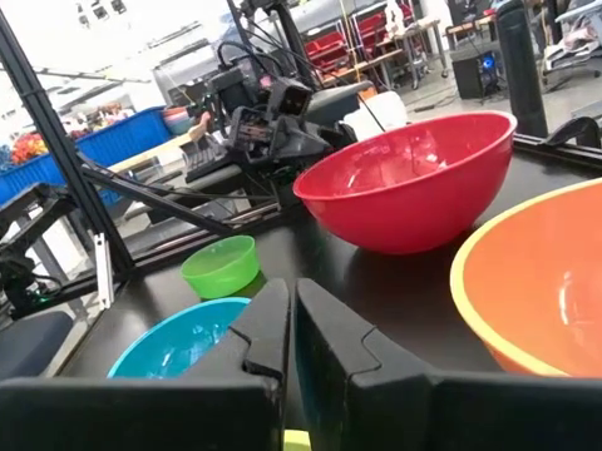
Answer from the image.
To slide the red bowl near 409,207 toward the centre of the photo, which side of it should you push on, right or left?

Right.

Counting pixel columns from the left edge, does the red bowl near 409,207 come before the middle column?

No.

